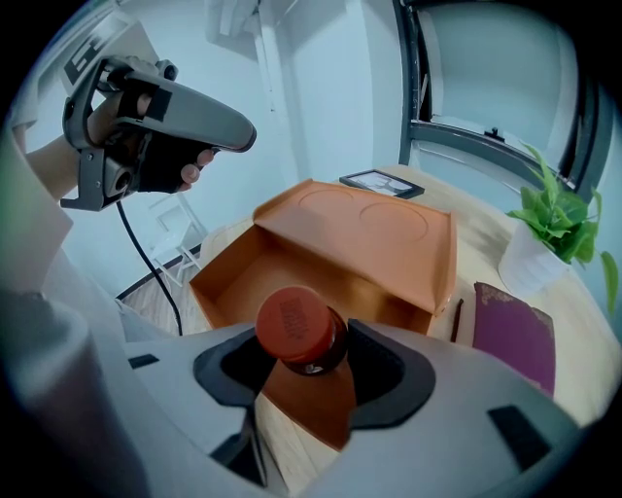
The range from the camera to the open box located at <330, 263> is 0.14m.
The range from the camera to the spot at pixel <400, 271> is 0.11m.
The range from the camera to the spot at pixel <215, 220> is 1.44m.
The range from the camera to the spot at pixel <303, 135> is 1.09m.
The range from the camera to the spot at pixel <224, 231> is 0.34m.
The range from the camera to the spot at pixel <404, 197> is 0.31m.
